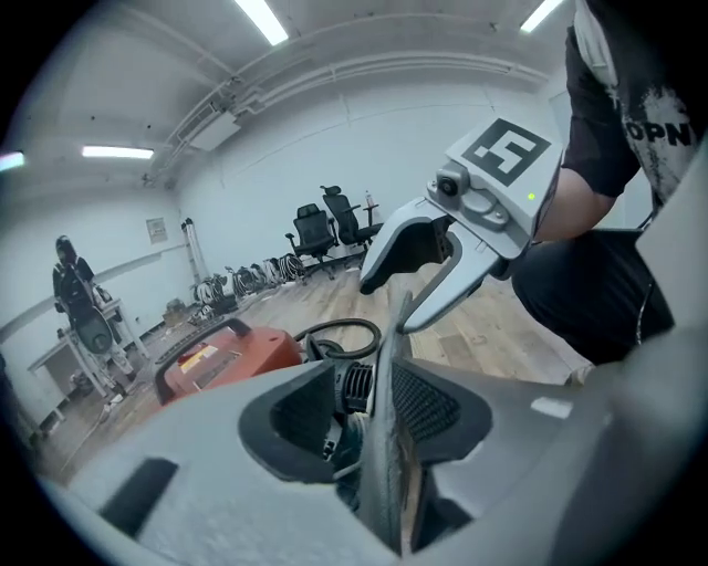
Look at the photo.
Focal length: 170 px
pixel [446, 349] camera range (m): 0.60
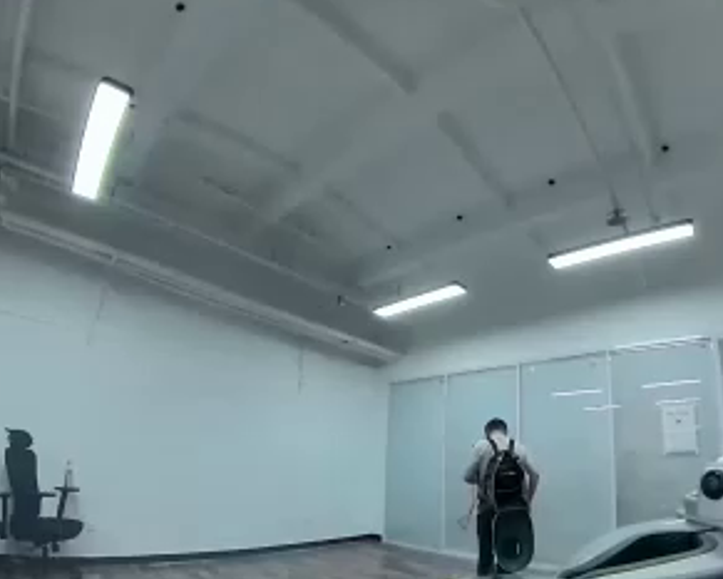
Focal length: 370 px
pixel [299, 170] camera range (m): 3.99
